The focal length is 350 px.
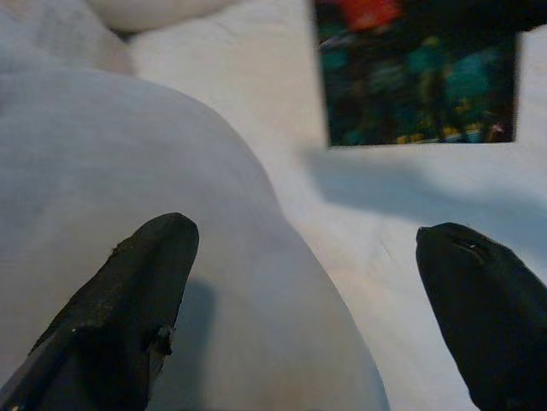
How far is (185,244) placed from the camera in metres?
0.098

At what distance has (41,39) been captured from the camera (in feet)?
1.642

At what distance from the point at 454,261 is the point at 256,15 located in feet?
3.038

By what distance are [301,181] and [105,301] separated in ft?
1.177

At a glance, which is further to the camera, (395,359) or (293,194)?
(293,194)

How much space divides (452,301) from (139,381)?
72mm

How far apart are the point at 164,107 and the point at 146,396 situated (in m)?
0.247

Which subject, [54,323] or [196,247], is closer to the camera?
[54,323]

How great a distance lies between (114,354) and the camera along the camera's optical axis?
0.202ft

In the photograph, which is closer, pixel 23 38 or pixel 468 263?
pixel 468 263

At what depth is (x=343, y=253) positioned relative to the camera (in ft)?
1.092

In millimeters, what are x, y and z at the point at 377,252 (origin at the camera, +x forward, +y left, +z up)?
(328, -94, -43)

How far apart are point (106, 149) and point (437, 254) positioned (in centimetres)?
17.6

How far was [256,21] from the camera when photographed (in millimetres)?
841

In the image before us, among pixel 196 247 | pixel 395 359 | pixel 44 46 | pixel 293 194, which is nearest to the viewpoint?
pixel 196 247

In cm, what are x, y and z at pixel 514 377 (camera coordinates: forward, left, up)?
(6.4, -4.3, -3.1)

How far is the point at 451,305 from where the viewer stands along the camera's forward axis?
0.084 meters

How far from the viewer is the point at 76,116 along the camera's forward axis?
0.728ft

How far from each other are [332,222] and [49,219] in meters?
0.269

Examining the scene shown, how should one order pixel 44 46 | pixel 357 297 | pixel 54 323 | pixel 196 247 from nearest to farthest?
pixel 54 323 < pixel 196 247 < pixel 357 297 < pixel 44 46

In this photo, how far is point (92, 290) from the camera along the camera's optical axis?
6.6 centimetres

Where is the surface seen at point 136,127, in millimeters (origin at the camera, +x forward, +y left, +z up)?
(230, 93, 52)

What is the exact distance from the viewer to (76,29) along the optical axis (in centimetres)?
67.1
